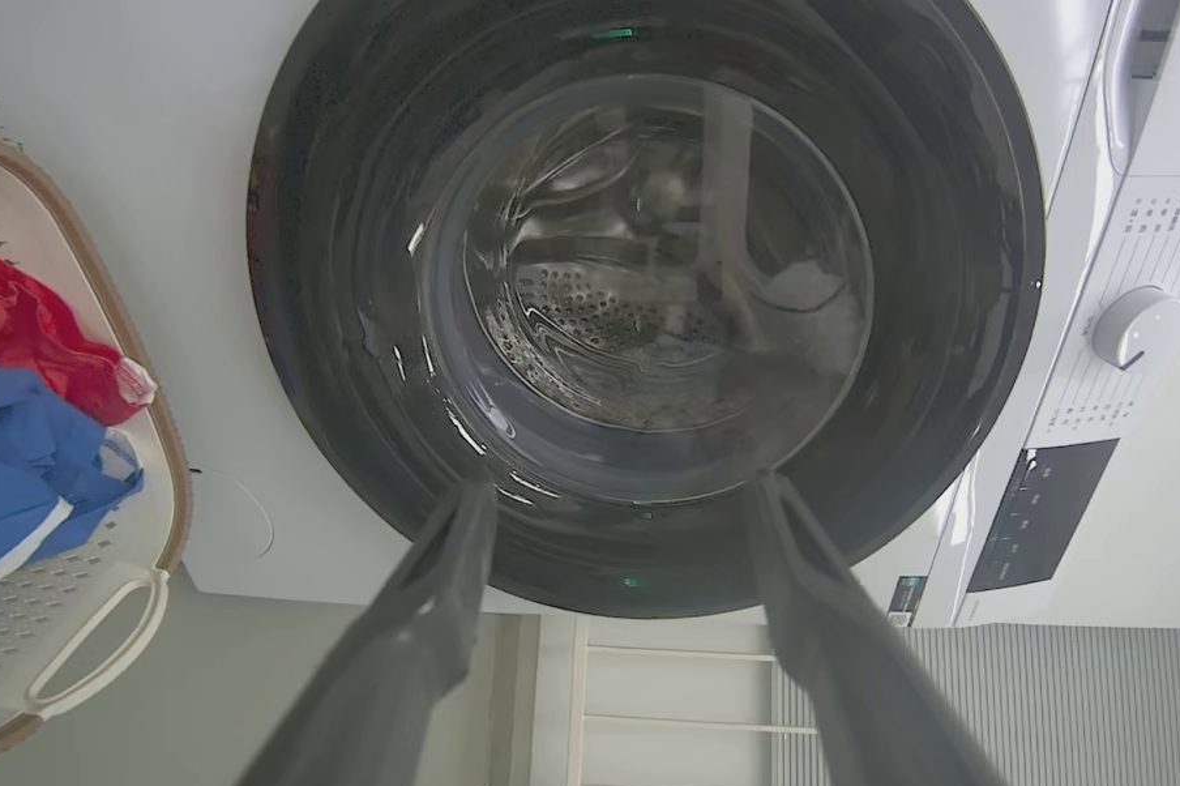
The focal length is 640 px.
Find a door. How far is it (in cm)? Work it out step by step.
Pixel: (340, 325)
Opposite edges: (256, 308), (1035, 308)
Size in pixels = 1035 − 256 = 779 px
Physical size ≈ 49.6 cm
Distance from the camera = focal length × physical size ÷ size in pixels = 640 × 49.6 ÷ 779 = 40.7 cm
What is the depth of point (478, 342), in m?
0.500
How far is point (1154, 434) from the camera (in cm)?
51.1
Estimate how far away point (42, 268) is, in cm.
38.1
